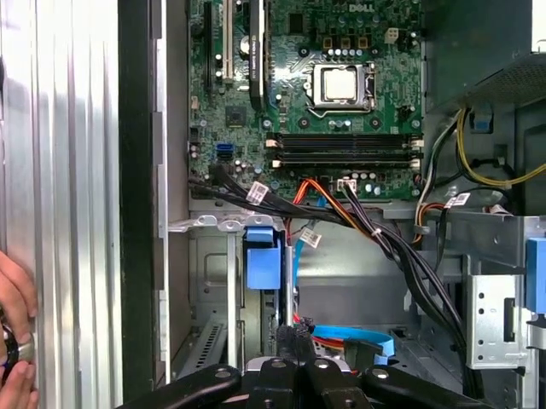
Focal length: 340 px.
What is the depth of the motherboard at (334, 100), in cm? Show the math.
Real size ≈ 24.3 cm
Edge pixels: (190, 100), (421, 100)
Apparent size = 421 - 190 = 231 px
Distance from the camera = focal length × real size / apparent size = 340 × 24.3 / 231 = 35.8 cm
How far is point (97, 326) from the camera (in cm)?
37.6
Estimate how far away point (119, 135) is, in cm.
19.7
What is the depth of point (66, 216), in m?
0.372
